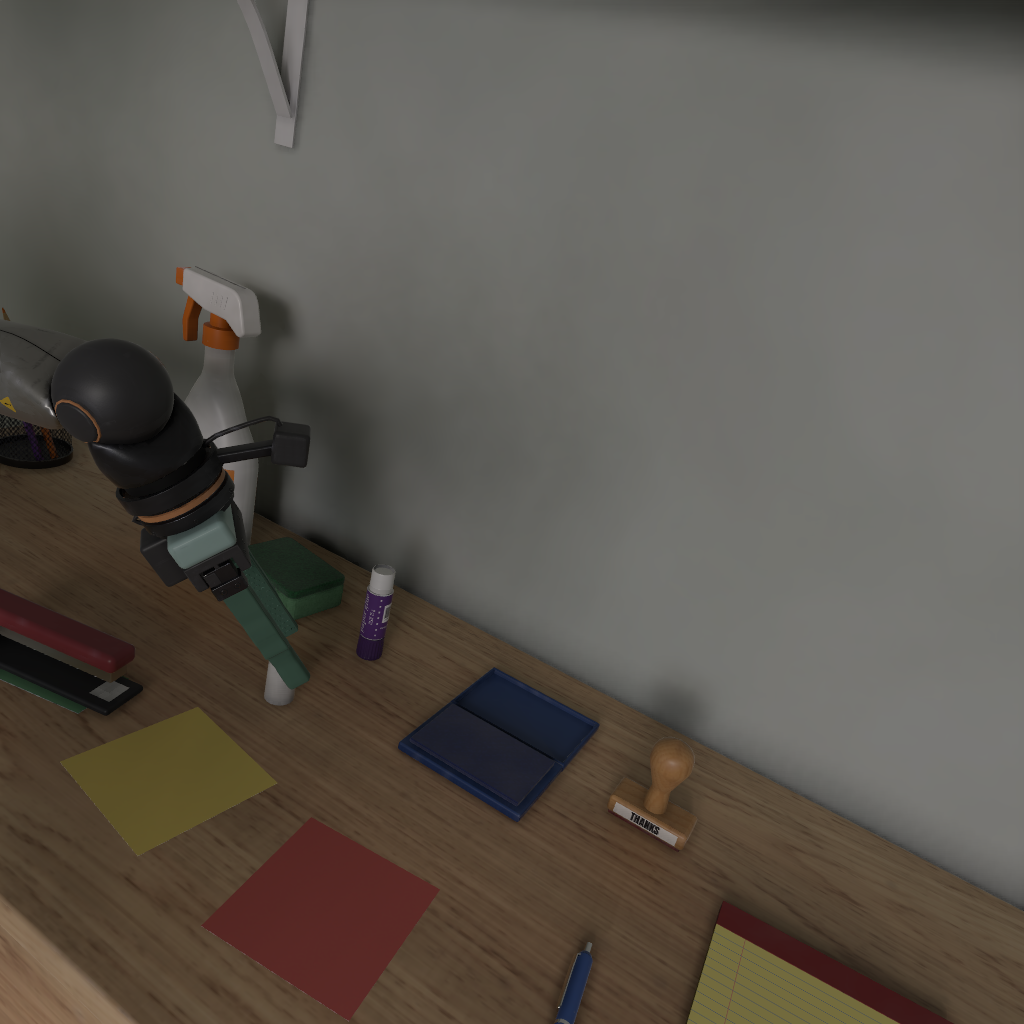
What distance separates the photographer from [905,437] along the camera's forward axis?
573mm

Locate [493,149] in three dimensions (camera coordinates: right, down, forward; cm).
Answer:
(-1.6, -30.5, 67.4)

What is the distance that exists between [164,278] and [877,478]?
773mm

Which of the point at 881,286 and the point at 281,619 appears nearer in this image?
the point at 881,286

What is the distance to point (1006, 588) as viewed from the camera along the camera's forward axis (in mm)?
564

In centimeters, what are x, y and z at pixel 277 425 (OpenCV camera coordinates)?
(-15.7, -5.8, 53.6)

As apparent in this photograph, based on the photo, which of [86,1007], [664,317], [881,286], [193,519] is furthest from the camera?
[664,317]

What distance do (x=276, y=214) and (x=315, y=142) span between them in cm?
8.5

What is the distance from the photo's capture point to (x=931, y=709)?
60.9cm

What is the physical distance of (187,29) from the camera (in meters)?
0.804

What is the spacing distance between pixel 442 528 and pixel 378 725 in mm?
226

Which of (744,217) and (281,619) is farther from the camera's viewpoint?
(281,619)

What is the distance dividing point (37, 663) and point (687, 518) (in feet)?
1.704

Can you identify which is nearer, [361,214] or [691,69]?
[691,69]

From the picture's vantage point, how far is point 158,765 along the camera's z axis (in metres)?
0.548

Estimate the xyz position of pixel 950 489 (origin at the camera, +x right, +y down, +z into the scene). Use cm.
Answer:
(31.0, -1.6, 56.6)

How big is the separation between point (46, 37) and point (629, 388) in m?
0.798

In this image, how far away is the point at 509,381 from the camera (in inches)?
28.35

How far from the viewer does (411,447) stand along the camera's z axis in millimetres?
792

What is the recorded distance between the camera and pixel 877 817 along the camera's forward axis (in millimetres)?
650

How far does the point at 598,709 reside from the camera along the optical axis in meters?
0.721

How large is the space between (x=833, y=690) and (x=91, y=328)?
93.0 cm

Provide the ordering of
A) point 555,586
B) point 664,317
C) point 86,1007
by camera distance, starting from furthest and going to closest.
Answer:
point 555,586 → point 664,317 → point 86,1007
